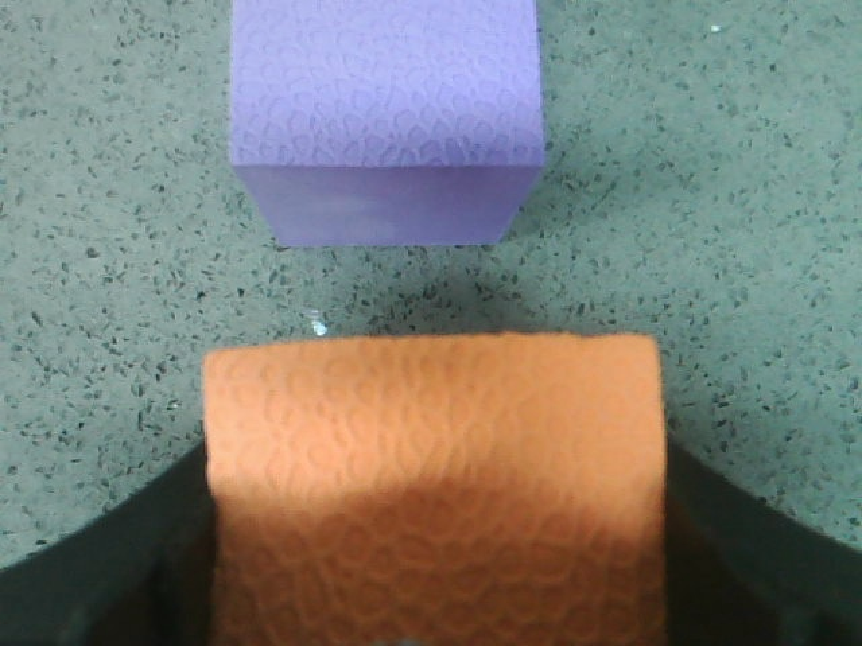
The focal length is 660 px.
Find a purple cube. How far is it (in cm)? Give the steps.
Pixel: (387, 115)
Edge pixels: (232, 123), (542, 123)
Size in pixels = 542 − 232 = 310 px
Actual size ≈ 5.9 cm
Depth = focal length × actual size / size in pixels = 660 × 5.9 / 310 = 12.6 cm
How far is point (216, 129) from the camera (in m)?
0.186
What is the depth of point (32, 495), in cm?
16.5
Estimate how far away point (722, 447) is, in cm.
17.6
